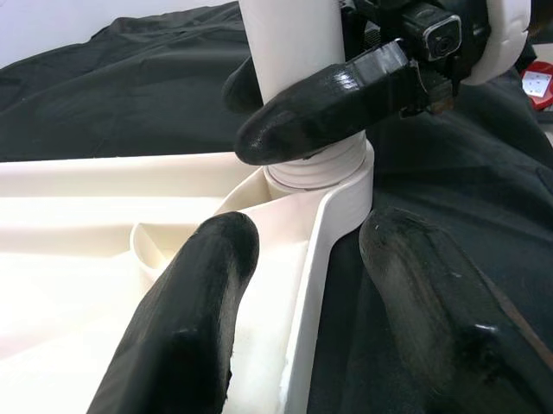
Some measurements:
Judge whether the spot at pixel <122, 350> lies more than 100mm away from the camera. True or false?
False.
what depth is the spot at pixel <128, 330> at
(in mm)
64mm.
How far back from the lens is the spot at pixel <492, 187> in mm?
162mm.
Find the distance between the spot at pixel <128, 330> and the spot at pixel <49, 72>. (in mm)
442mm.
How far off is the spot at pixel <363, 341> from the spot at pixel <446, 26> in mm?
111mm.
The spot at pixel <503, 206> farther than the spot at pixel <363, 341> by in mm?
29mm.
